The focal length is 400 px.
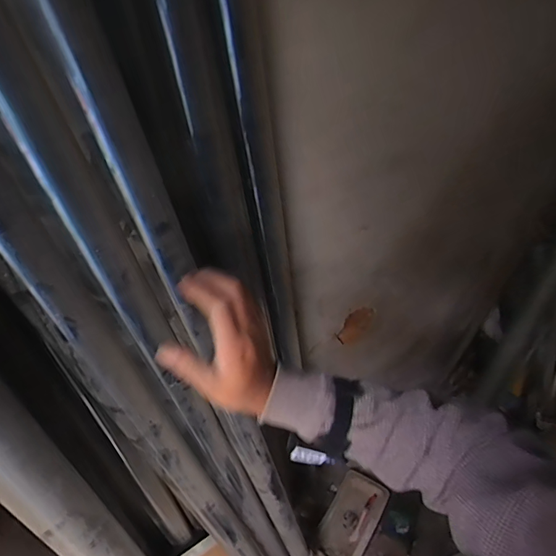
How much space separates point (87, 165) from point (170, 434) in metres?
0.37

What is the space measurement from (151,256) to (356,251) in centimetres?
80.4

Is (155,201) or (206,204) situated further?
(206,204)

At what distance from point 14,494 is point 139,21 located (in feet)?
1.46

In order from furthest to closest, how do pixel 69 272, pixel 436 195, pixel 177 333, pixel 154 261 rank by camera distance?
pixel 436 195 → pixel 177 333 → pixel 154 261 → pixel 69 272

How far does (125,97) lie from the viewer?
34.5cm

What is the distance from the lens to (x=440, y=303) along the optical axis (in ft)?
5.57

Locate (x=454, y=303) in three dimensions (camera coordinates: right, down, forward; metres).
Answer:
(0.746, 0.106, 1.700)

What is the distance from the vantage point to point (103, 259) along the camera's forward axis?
40.0 centimetres

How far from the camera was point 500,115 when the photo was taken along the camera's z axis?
0.89 m

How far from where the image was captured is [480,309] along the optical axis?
68.07 inches

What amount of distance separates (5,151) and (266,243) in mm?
375

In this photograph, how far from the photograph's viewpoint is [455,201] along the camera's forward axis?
1227 millimetres

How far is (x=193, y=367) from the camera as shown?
379 mm

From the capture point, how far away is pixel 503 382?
1.76 metres

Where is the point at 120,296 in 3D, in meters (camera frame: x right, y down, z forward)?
(-0.167, 0.020, 0.425)

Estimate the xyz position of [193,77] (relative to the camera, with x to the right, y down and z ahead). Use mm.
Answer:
(-91, -217, 435)

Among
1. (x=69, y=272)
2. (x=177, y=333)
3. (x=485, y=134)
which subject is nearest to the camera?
(x=69, y=272)

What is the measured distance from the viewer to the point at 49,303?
376mm

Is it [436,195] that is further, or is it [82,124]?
[436,195]

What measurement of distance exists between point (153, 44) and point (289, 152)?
26.7 cm

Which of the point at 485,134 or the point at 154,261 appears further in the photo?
the point at 485,134

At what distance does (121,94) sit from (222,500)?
69.1cm
